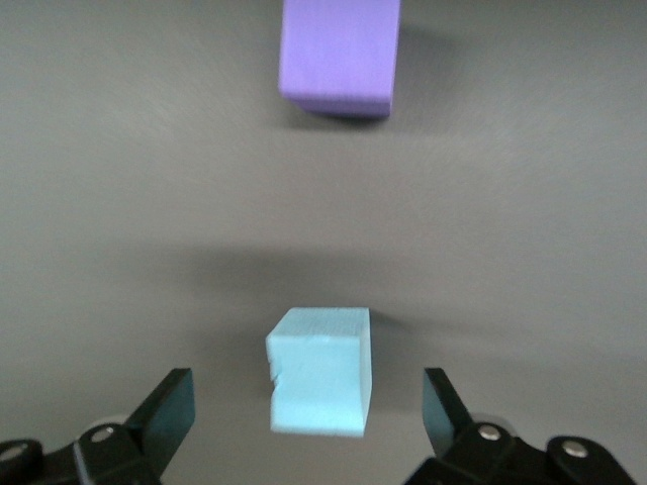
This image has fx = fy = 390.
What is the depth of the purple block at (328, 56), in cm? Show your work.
Real size ~ 6.1 cm
Opposite edges: (279, 53), (395, 60)
Apparent size = sqrt((395 - 279)**2 + (60 - 53)**2) = 116 px
Depth = focal length * real size / apparent size = 390 * 6.1 / 116 = 20.5 cm
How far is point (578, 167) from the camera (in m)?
0.248
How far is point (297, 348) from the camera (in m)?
0.234
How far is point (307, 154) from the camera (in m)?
0.275
